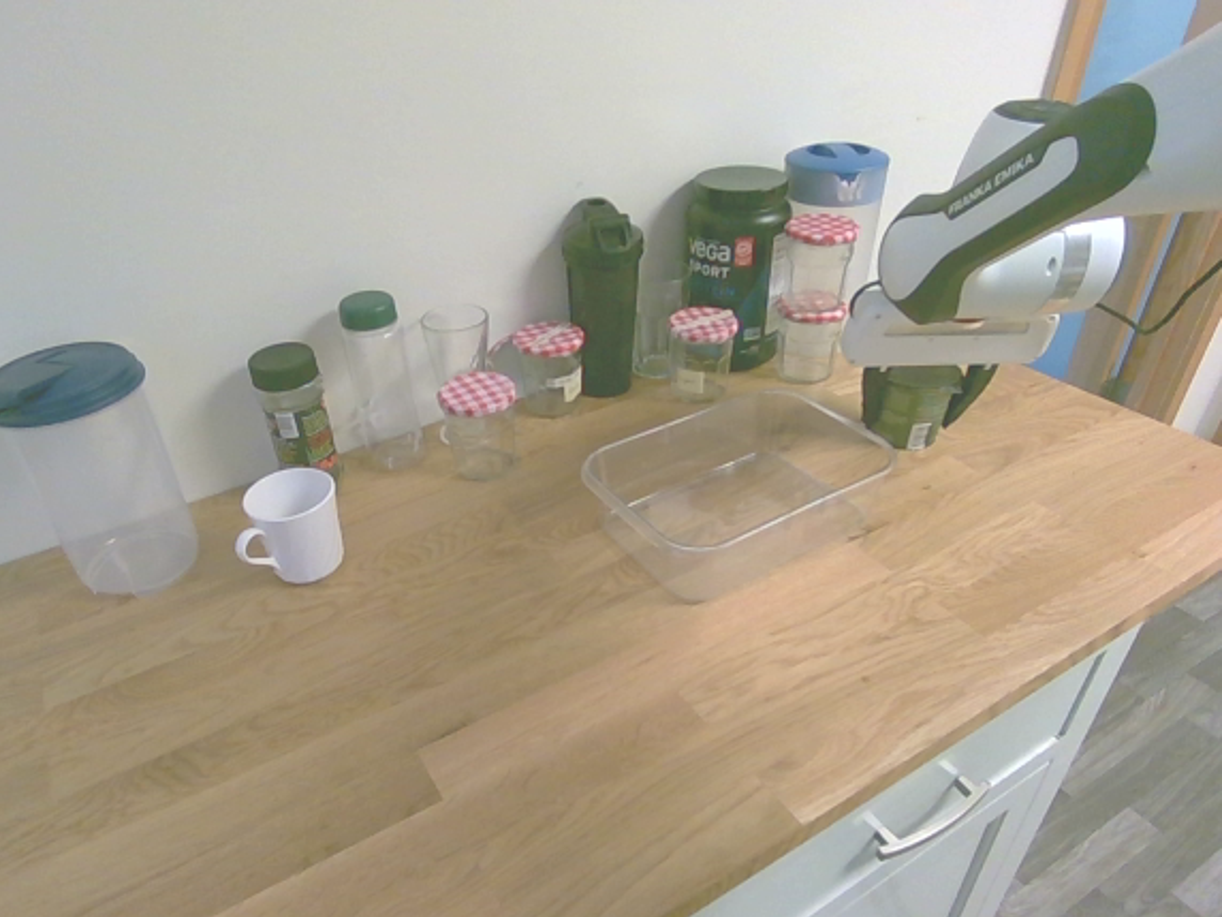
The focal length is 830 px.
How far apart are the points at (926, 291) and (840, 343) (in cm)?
21.4
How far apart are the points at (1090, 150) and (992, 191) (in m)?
0.08
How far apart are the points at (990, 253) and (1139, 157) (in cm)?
11.2
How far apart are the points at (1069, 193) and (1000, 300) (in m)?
0.15
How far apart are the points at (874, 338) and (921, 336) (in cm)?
4.5
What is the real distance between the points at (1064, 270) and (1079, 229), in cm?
3.0
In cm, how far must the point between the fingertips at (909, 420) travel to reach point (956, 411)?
4.8
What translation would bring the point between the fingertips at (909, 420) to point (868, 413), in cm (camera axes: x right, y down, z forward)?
-5.2, -0.5, -1.6
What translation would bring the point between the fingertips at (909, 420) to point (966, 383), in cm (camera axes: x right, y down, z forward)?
3.7, -3.2, -5.3
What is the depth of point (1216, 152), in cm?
43.8
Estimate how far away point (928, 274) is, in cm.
62.3
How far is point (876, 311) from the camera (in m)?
0.79
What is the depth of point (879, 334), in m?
0.81
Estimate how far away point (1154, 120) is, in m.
0.45
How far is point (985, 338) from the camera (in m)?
0.82
